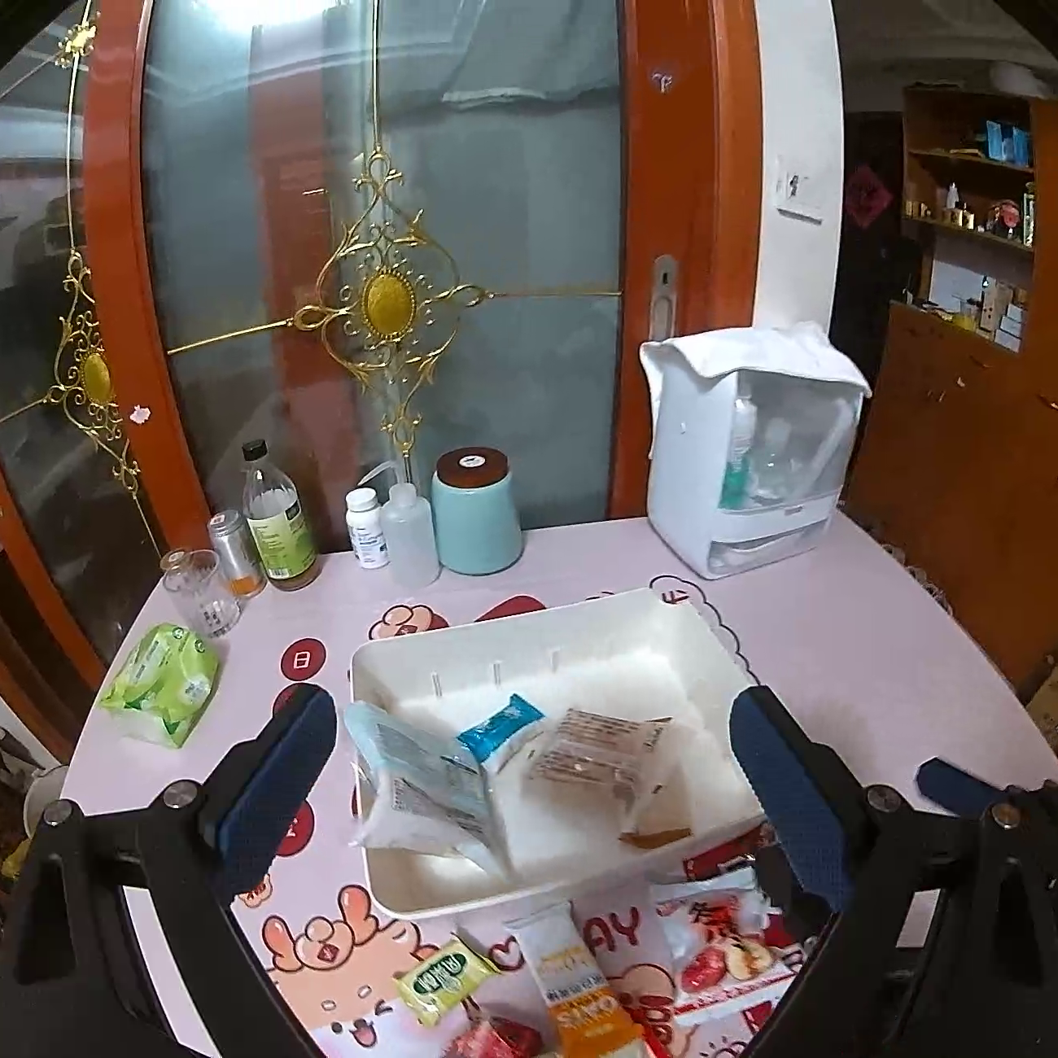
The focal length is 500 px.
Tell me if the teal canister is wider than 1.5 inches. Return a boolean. true
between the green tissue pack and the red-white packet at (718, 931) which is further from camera green tissue pack
